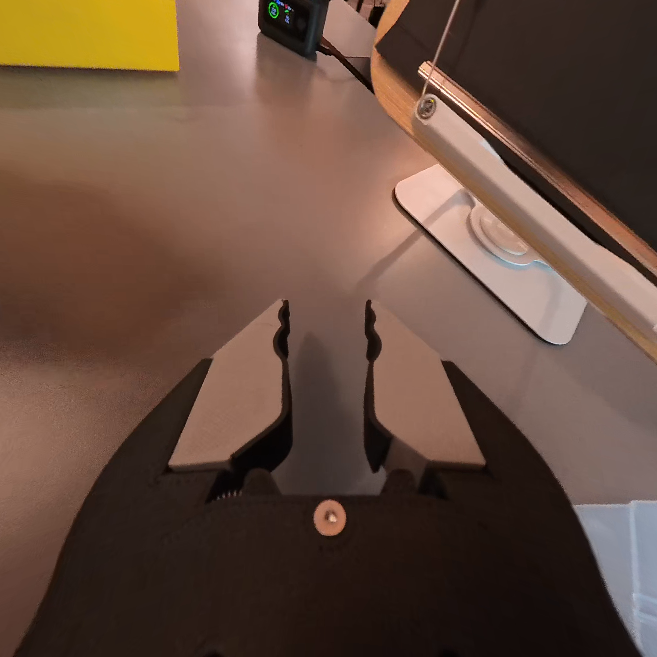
[INFO] far object the spot at pixel [228, 134] vs the spot at pixel [582, 438]: the spot at pixel [228, 134]
[INFO] the spot at pixel [505, 205] distance to camera: 17 cm
[INFO] extra camera distance the spot at pixel [559, 279] compared to the spot at pixel [490, 303]: 4 cm
[INFO] the spot at pixel [32, 137] camera range: 19 cm
